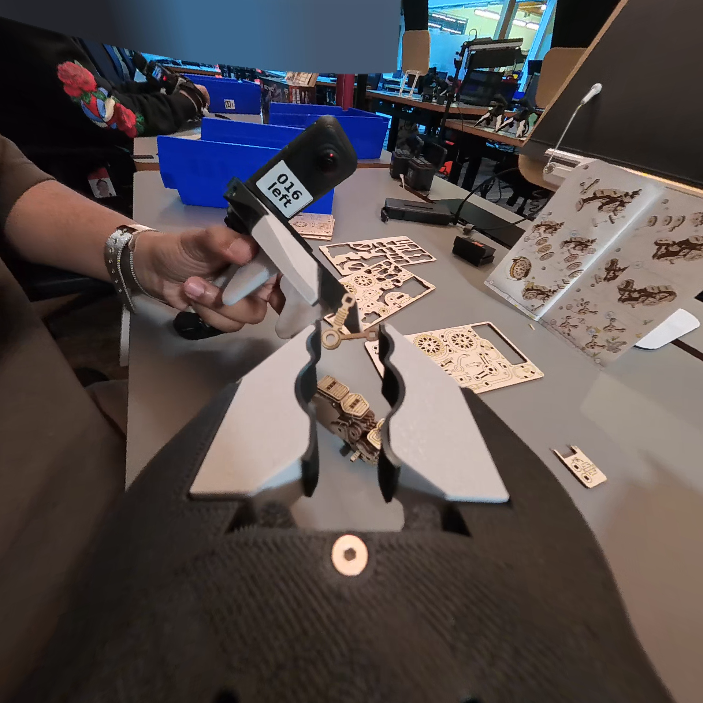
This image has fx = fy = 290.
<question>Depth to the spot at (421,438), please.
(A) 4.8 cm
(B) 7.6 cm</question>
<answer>B</answer>
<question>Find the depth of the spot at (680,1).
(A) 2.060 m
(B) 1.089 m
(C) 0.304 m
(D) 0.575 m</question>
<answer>C</answer>
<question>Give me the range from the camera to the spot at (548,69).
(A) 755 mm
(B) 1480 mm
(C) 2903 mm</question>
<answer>B</answer>
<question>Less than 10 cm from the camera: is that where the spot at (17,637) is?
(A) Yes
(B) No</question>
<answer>B</answer>
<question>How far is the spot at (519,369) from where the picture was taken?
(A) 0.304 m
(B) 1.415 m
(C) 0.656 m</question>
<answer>A</answer>
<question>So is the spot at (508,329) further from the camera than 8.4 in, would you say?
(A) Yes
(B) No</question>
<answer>A</answer>
